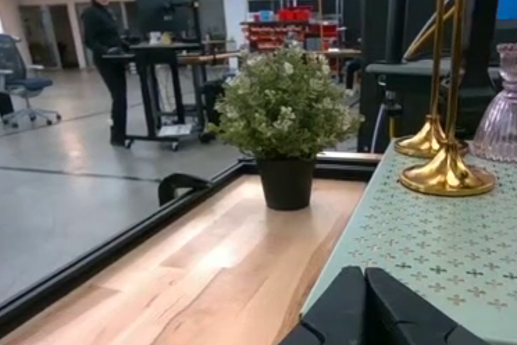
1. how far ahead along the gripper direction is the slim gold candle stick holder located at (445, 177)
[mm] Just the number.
197
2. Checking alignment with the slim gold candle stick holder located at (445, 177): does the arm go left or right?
right
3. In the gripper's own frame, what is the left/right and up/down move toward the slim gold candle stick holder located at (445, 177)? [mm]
72 right / 30 down
